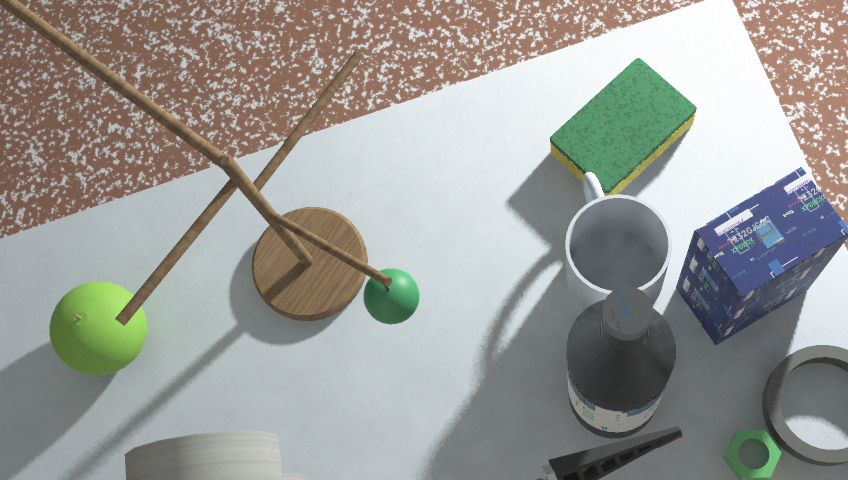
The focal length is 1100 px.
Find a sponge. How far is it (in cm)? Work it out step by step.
Pixel: (623, 128)
Edges: (574, 174), (670, 84)
Span in the image = sqrt((670 - 574)^2 + (174 - 84)^2) = 132 px
True span ≈ 11.8 cm
Depth = focal length * true span / span in the image = 1100 * 11.8 / 132 = 98.3 cm
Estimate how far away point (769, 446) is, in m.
0.896
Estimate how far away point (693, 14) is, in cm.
104.4
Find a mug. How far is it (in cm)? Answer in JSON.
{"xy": [615, 246], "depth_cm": 98.1}
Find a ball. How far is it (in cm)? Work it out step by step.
Pixel: (392, 299)
Edges: (370, 313), (413, 279)
Span in the image = sqrt((413 - 370)^2 + (313 - 279)^2) = 55 px
True span ≈ 4.1 cm
Depth = focal length * true span / span in the image = 1100 * 4.1 / 55 = 82.0 cm
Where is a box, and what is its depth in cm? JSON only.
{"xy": [759, 255], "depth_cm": 79.9}
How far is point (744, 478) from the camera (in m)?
0.893
